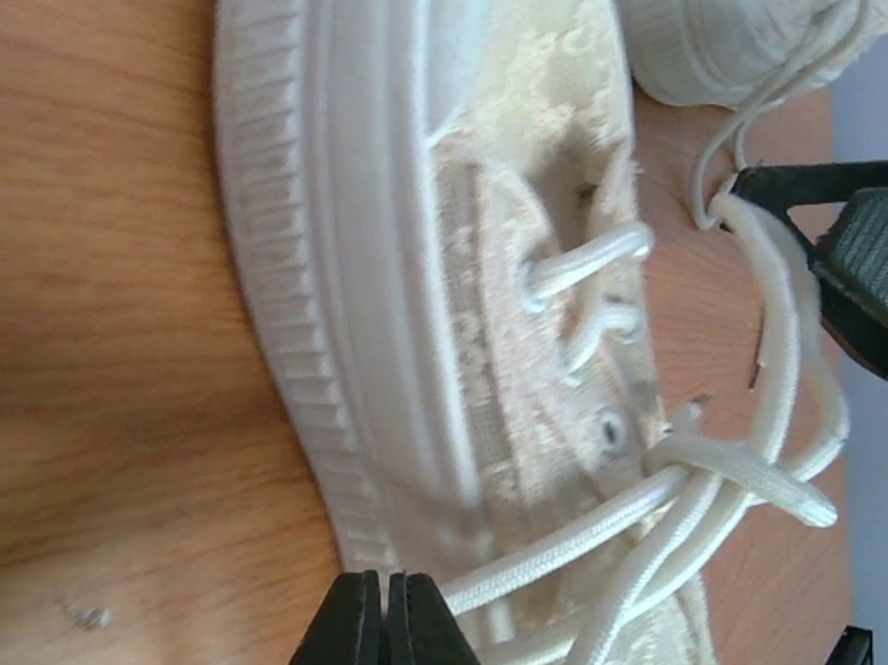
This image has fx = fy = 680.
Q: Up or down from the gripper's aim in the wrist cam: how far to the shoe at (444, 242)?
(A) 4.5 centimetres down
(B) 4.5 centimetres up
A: B
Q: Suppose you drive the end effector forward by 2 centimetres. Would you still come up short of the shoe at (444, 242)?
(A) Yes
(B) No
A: A
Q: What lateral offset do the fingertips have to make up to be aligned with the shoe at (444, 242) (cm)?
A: 0.9 centimetres right
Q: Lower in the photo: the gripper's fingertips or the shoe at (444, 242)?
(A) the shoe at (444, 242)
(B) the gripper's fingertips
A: B
